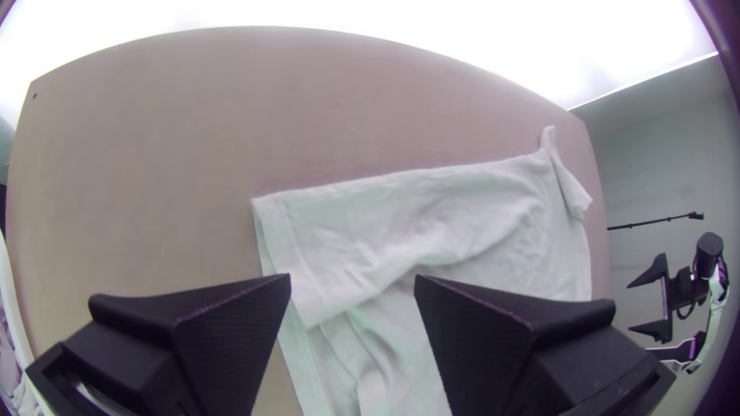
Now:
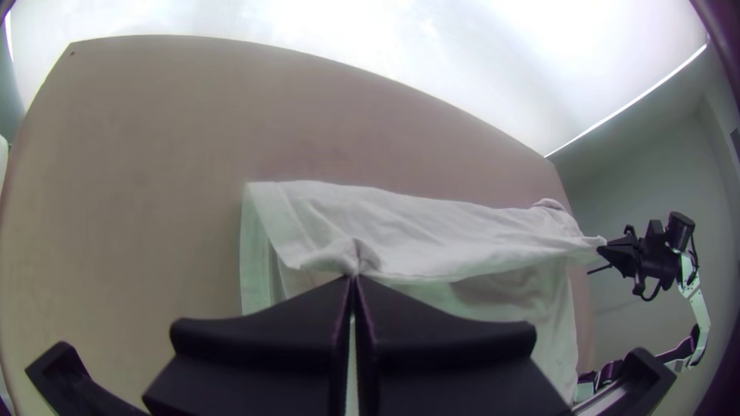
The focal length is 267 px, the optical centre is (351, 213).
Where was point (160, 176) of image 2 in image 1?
[167, 237]
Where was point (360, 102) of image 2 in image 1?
[384, 87]
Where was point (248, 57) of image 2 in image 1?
[240, 47]
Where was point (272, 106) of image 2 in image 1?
[278, 115]
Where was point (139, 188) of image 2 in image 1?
[148, 254]
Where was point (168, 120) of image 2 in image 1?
[158, 162]
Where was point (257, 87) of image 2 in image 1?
[257, 90]
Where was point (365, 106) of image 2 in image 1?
[391, 91]
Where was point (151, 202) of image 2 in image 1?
[166, 268]
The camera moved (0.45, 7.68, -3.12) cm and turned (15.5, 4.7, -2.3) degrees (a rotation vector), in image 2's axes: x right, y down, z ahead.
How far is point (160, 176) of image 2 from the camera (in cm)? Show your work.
Same point in image 1: (167, 237)
Lens distortion: too large to triangulate
Depth by eye ~ 16.2 cm
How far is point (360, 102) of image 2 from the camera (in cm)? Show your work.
Same point in image 1: (384, 87)
Lens distortion: too large to triangulate
Depth by eye ~ 29.6 cm
